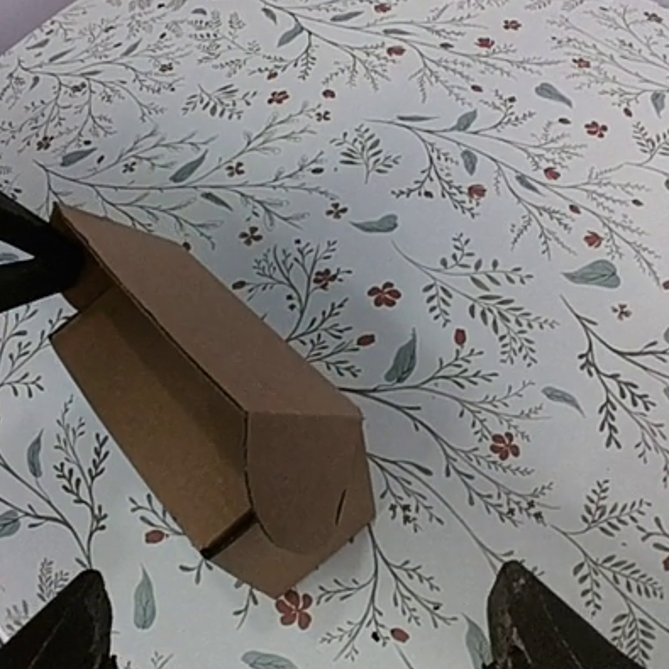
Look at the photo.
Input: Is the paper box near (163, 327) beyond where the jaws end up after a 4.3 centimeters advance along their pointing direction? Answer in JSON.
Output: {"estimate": true}
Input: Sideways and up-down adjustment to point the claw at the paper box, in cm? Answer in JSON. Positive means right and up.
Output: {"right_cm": -3.3, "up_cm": 2.2}
